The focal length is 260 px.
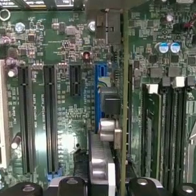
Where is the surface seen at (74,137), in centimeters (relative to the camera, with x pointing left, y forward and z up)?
(2.0, 22.0, -3.3)

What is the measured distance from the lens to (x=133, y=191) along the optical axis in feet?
0.336

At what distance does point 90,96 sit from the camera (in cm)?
21.5

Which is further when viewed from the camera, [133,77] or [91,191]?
[133,77]

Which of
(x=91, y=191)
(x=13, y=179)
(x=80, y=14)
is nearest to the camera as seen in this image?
(x=91, y=191)

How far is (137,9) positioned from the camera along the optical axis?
0.205 metres

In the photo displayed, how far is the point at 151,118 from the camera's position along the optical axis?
0.664 ft

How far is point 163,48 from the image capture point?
0.204m

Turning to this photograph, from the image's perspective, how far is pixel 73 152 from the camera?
22.3 cm

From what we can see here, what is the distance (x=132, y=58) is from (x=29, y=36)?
0.085m

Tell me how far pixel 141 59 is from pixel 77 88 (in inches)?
2.30

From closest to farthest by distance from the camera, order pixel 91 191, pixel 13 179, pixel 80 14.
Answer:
pixel 91 191
pixel 80 14
pixel 13 179

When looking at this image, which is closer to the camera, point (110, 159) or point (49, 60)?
point (110, 159)

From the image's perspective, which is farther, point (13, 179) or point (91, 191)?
point (13, 179)

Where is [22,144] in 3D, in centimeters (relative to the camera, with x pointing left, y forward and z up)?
(6.2, 21.4, -3.8)

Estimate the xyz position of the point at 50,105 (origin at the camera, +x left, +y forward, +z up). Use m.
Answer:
(0.038, 0.210, -0.006)

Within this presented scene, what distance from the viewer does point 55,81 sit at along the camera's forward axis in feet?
0.674

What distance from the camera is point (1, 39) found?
0.617 feet

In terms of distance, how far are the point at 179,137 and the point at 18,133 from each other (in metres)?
0.136

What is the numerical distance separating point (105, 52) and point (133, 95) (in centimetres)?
4.3

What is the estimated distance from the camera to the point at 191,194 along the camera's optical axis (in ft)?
0.326

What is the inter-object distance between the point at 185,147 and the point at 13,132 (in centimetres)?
14.8

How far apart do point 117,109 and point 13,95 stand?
0.112 m
